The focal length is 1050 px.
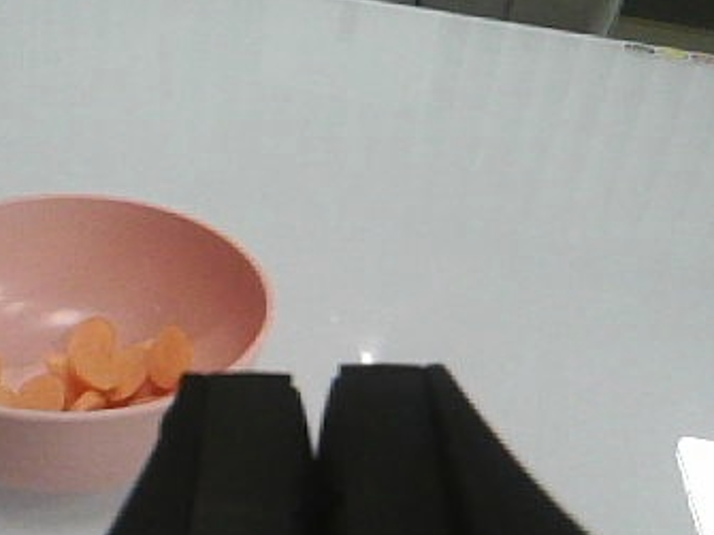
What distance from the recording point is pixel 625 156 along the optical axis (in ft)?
2.283

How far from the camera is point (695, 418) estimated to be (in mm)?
459

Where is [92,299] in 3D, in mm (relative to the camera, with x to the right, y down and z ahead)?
(-105, 13, 415)

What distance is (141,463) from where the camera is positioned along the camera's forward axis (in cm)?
33.0

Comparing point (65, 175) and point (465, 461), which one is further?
point (65, 175)

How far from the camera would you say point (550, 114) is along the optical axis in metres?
0.744

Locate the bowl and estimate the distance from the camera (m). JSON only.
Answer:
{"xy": [67, 333], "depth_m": 0.407}

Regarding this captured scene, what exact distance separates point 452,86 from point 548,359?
1.083ft

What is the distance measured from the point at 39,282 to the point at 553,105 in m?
0.455

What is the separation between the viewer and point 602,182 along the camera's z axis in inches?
25.81

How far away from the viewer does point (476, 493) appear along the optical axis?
90mm

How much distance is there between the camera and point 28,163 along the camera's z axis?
0.550 meters

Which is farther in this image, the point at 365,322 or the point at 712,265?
the point at 712,265

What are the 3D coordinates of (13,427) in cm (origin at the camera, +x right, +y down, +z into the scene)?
(-9.8, 4.5, 30.0)

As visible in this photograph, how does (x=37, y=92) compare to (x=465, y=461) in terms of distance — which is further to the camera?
(x=37, y=92)

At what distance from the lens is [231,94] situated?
2.231 ft

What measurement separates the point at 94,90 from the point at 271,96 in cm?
11.6

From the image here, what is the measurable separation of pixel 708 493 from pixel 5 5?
1.931 feet
